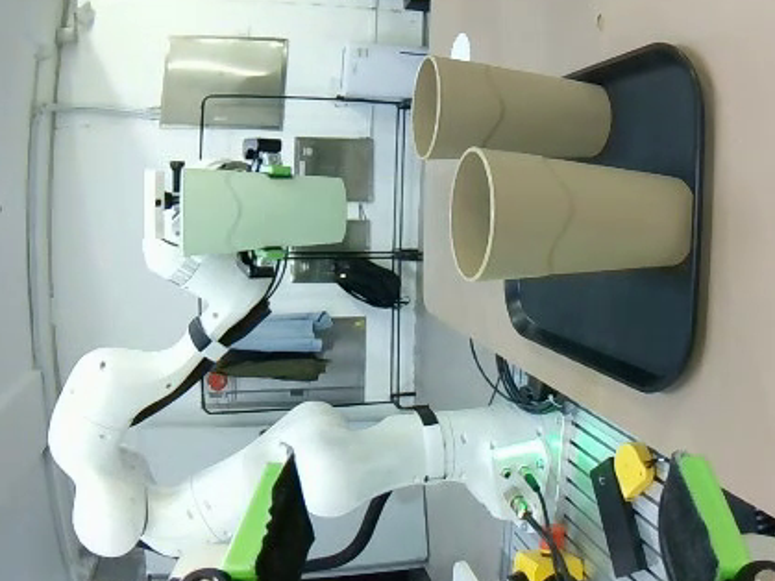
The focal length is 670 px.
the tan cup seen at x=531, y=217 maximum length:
17 cm
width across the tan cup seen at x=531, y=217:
7 cm
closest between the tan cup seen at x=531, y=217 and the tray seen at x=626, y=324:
The tan cup
